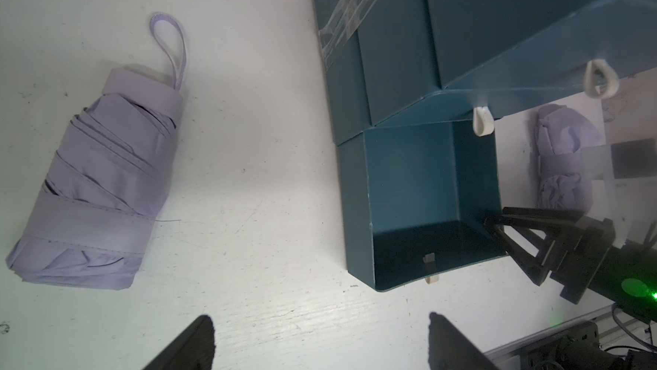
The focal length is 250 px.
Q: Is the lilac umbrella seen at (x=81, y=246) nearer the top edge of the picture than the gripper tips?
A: yes
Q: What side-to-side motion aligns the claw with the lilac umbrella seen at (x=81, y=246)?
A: left 6.8 inches
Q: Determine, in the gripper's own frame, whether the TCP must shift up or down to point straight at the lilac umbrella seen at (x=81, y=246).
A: down
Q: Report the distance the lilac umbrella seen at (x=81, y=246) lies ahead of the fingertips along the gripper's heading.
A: 3.1 inches
